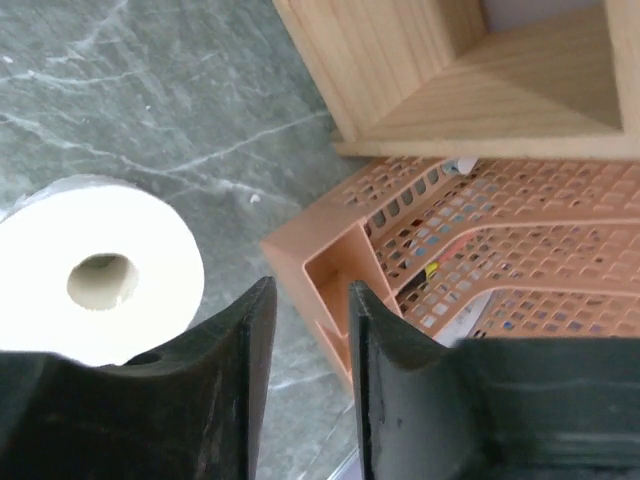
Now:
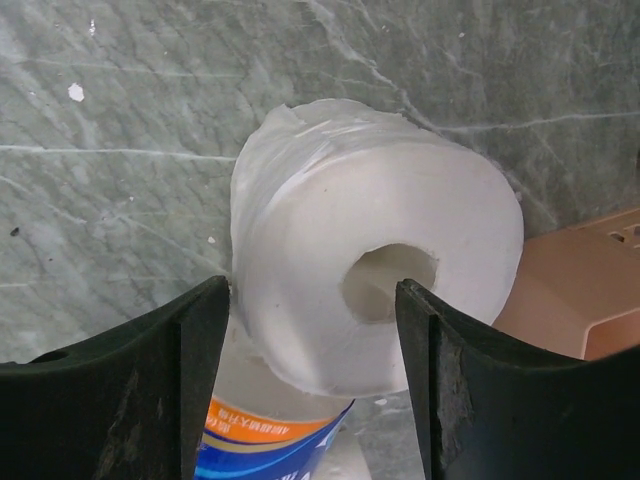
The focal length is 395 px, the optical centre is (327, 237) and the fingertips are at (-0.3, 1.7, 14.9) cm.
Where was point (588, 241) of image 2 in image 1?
[319, 210]
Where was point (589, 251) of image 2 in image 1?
[317, 217]
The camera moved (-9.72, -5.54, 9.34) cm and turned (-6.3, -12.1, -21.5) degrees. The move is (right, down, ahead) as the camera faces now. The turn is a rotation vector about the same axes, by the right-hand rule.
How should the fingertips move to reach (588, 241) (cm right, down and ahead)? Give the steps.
In image 1: (319, 210)
Lens distortion: small
Without the rotation = (319, 210) rotated by (6.3, 12.1, 21.5) degrees = (421, 180)
Shift in x = 421 − 588 = -167 px
Pixels from centre = 421 − 327 = 94 px
Depth = (focal length × move right − pixels from centre × move ahead) / shift = (395 × (-9.72) − 94 × 9.34) / (-167) = (-3839.4 − 877.96) / (-167) = -4717.36 / (-167) = 28.2 cm
Right of the camera ≈ 18.9 cm
Down from the camera ≈ 0.3 cm
Offset = (right, down, depth) − fingertips = (18.9, 0.3, 28.2) − (-0.3, 1.7, 14.9) = (19.2, -1.4, 13.3) cm
Between the fingers? no
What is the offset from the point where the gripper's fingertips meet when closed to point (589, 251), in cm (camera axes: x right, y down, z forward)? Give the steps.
In image 1: (317, 217)
Lens distortion: small
Without the rotation = (317, 217) rotated by (6.3, 12.1, 21.5) degrees = (416, 187)
Shift in x = 416 − 589 = -173 px
Pixels from centre = 416 − 327 = 89 px
Depth = (focal length × move right − pixels from centre × move ahead) / shift = (395 × (-9.72) − 89 × 9.34) / (-173) = (-3839.4 − 831.26) / (-173) = -4670.66 / (-173) = 27.0 cm
Right of the camera ≈ 18.2 cm
Down from the camera ≈ 1.0 cm
Offset = (right, down, depth) − fingertips = (18.2, 1.0, 27.0) − (-0.3, 1.7, 14.9) = (18.5, -0.7, 12.1) cm
Between the fingers? no
